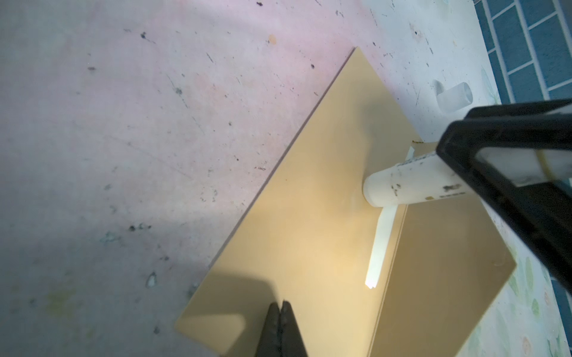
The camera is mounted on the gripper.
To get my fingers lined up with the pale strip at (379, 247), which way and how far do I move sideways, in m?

0.074 m right

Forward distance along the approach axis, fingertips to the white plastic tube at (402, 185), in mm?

about 49 mm

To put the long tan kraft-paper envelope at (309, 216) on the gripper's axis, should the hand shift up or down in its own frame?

up

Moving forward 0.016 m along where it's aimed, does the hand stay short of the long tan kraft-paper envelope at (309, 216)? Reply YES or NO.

YES

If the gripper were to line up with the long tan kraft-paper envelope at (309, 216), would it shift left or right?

right

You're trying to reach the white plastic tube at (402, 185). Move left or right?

right

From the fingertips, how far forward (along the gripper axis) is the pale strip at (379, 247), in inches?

about 2.0 in

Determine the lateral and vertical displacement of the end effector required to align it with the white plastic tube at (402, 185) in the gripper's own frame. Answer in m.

0.077 m right, 0.038 m up

